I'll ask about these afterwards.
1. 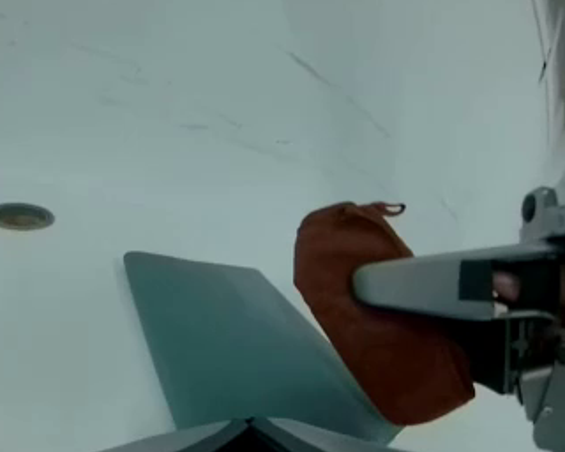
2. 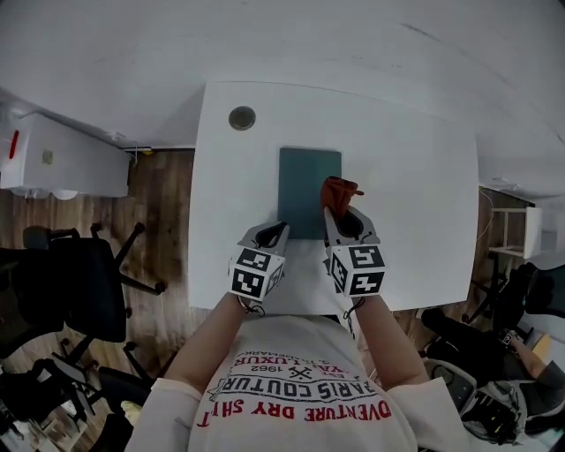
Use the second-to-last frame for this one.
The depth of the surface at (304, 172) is 0.53 m.
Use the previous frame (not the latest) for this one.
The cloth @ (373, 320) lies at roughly 0.14 m from the camera.
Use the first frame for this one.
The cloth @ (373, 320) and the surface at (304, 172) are 0.42 m apart.
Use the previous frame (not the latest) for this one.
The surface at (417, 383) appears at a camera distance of 0.12 m.
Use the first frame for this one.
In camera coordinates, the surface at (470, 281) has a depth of 0.11 m.
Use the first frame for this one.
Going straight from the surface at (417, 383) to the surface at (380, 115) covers 0.58 m.
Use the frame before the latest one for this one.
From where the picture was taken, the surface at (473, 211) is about 1.15 m away.
